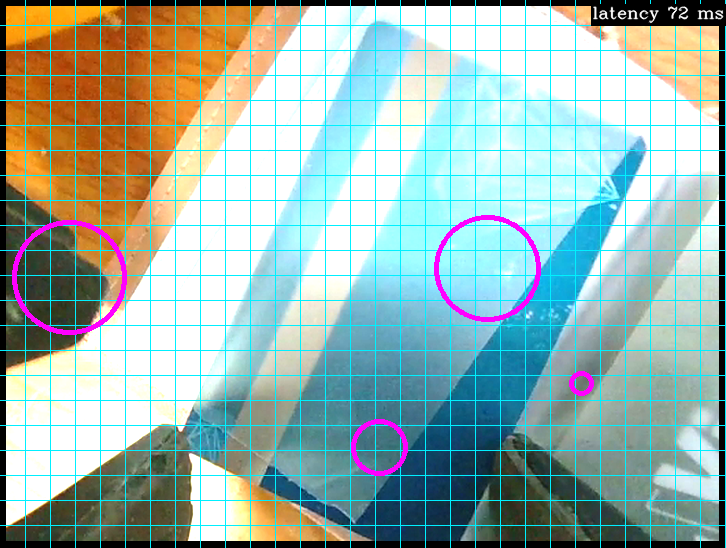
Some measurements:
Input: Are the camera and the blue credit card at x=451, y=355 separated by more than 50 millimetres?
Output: yes
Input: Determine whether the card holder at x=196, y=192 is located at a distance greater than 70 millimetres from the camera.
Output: yes
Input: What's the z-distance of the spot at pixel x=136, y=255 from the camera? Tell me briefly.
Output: Somewhere near 111 millimetres.
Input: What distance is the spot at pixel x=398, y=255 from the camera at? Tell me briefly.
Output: Approximately 95 millimetres.
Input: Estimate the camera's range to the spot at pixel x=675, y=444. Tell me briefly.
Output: Roughly 92 millimetres.
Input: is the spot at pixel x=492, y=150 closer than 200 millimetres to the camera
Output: yes
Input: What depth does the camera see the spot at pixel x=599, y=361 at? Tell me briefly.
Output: About 94 millimetres.
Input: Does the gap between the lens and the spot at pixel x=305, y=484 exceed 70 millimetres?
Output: yes
